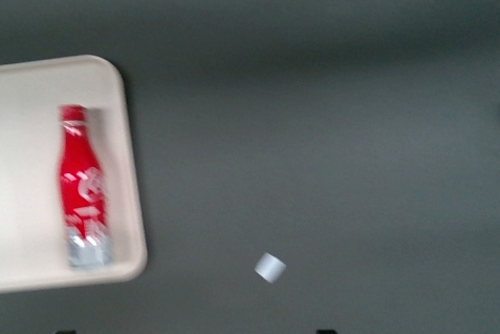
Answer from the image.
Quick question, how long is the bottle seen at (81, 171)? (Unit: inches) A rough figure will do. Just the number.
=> 7
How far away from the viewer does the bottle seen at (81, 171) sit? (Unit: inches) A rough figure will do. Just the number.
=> 18
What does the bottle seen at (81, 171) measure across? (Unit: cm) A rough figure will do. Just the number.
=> 5
